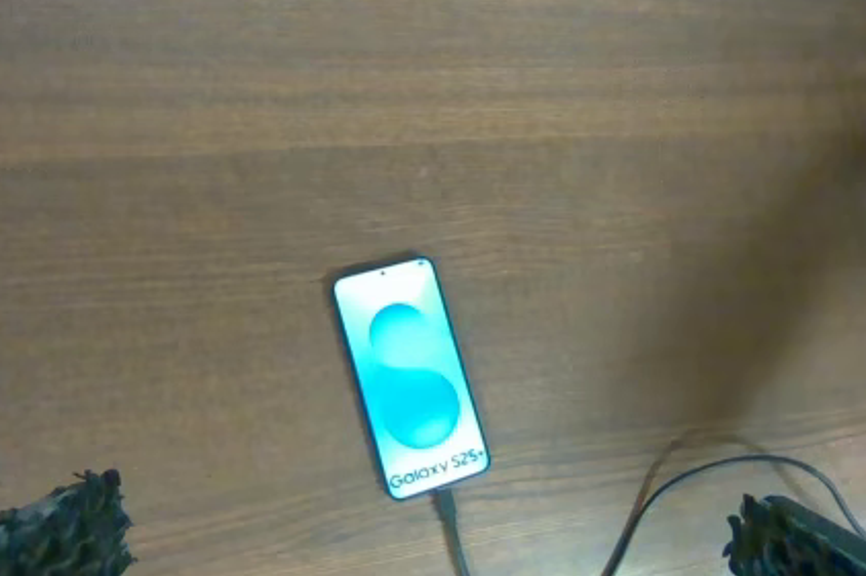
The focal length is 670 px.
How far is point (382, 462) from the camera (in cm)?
45.5
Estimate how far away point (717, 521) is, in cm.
51.6
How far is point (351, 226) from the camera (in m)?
0.486
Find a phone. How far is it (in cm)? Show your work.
Location: (425, 429)
Edges: (377, 267), (441, 484)
Apparent span = √((441 − 377)² + (484 − 267)²) = 226 px
Actual span ≈ 15.7 cm
Distance from the camera = focal length × actual span / apparent span = 670 × 15.7 / 226 = 46.5 cm
